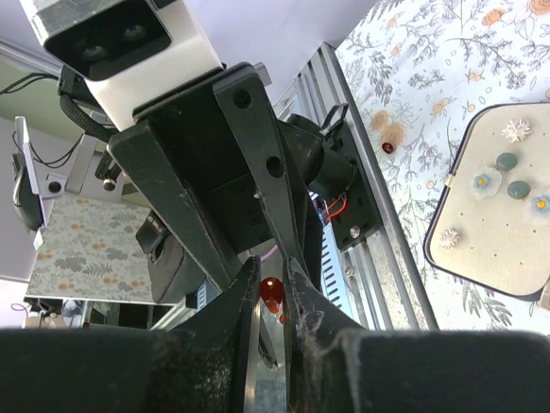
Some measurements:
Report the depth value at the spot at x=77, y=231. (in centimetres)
218.7 centimetres

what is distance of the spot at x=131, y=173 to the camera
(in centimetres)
16.3 centimetres

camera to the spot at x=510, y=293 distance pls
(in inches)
10.8 inches

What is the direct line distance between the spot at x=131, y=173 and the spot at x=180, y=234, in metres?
0.035 metres

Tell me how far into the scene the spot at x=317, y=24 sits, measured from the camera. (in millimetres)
655 millimetres

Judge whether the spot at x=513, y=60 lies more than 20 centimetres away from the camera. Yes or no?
yes

